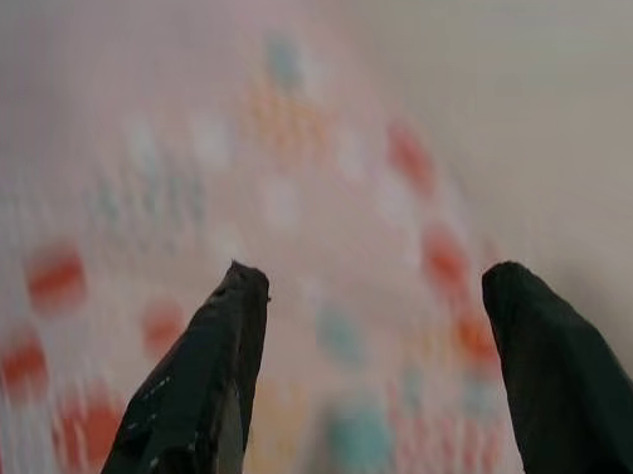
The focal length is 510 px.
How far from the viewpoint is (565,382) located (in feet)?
0.238

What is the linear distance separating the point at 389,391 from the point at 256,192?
121 mm

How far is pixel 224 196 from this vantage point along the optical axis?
0.271m

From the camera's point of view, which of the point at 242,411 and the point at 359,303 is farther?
the point at 359,303

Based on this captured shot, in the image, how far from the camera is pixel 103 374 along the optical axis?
0.229m

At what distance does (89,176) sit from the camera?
0.934 feet

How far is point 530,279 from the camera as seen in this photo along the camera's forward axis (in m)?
0.096

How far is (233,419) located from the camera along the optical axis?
7.9 centimetres

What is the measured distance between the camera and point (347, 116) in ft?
1.030

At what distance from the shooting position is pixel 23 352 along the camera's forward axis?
0.243m

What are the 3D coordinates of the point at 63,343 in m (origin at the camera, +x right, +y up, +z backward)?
(-0.118, -0.050, -0.239)

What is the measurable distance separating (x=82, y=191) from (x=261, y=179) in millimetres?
98

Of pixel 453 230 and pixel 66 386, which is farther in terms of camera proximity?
pixel 453 230

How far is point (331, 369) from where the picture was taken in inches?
9.16

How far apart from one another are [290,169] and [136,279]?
0.324ft

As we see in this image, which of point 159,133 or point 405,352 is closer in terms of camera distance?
point 405,352

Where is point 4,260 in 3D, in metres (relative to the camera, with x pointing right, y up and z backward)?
(-0.166, -0.013, -0.274)

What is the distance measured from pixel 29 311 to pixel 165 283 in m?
0.070

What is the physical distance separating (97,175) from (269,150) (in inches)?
3.77

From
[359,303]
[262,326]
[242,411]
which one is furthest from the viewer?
[359,303]

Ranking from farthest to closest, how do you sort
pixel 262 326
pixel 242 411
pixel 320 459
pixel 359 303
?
pixel 359 303 → pixel 320 459 → pixel 262 326 → pixel 242 411

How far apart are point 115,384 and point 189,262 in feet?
0.211

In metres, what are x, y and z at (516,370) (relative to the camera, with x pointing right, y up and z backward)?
(0.036, -0.024, -0.091)
